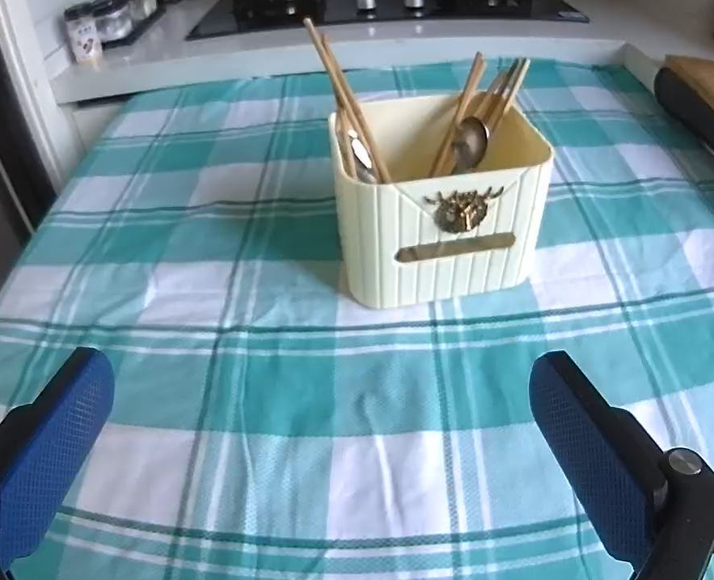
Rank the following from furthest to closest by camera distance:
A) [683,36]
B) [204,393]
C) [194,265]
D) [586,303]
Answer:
[683,36] > [194,265] > [586,303] > [204,393]

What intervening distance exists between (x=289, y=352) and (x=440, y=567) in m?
0.198

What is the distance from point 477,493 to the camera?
300 mm

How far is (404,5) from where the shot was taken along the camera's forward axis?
815 mm

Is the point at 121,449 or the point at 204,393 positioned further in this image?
the point at 204,393

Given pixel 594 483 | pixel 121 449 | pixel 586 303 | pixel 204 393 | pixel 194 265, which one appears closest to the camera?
pixel 594 483

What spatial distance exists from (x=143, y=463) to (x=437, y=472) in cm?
20.1

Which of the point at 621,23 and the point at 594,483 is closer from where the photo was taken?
the point at 594,483

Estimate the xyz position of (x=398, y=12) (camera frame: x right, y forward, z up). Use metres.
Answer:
(0.081, 0.787, 0.487)

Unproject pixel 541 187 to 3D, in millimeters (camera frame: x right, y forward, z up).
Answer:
(137, 345, 71)

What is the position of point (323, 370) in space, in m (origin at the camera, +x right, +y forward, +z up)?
(-0.024, 0.373, -0.061)

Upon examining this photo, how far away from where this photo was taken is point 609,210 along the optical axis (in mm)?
476

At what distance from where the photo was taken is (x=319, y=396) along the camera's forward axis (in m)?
0.358

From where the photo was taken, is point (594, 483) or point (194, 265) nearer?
point (594, 483)

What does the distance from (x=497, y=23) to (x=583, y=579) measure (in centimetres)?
79.9

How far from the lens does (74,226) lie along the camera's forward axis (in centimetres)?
50.4

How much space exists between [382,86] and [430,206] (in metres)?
0.428

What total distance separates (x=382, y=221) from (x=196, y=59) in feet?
1.817

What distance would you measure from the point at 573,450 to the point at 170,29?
1007 mm

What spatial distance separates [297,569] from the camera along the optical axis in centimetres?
27.0

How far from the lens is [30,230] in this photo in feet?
2.888

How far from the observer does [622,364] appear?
1.163ft

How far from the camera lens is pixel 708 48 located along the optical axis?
67.5cm
